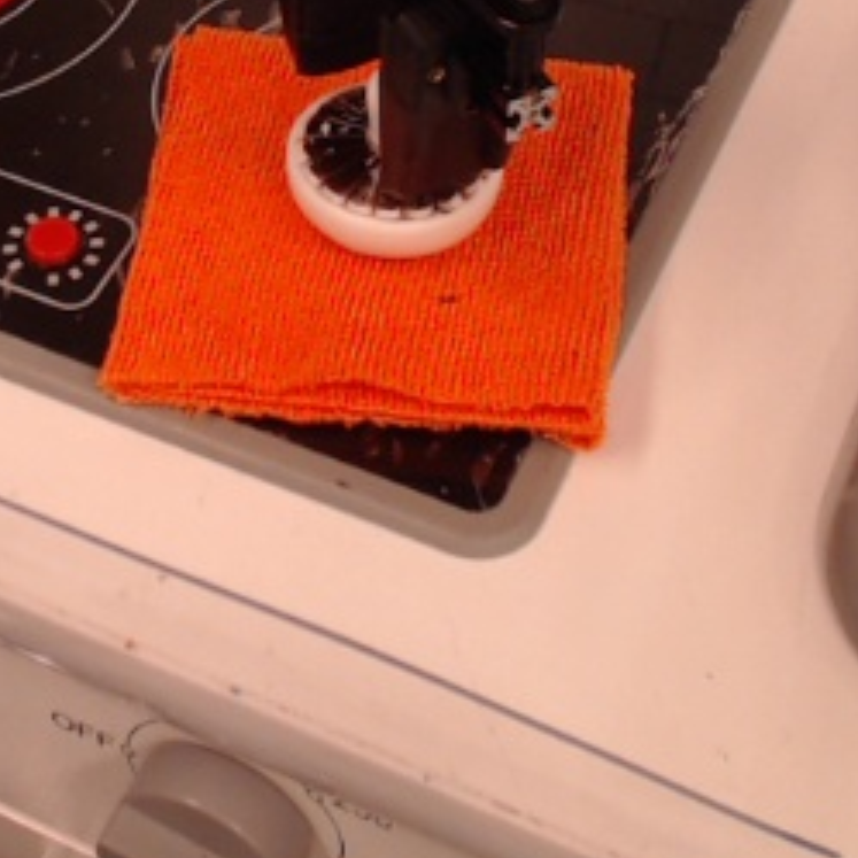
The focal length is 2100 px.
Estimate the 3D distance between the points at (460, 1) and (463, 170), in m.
0.048
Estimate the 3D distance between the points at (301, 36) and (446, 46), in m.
0.068
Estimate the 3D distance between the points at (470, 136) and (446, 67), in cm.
3.3
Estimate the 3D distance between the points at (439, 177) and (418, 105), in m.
0.032
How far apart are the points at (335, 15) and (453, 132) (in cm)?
4.7
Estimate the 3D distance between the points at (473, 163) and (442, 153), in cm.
0.9
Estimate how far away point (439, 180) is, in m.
0.414
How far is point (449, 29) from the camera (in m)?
0.378
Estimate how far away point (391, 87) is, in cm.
39.4
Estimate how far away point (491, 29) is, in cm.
37.9
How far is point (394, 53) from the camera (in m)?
0.387
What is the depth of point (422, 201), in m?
0.409
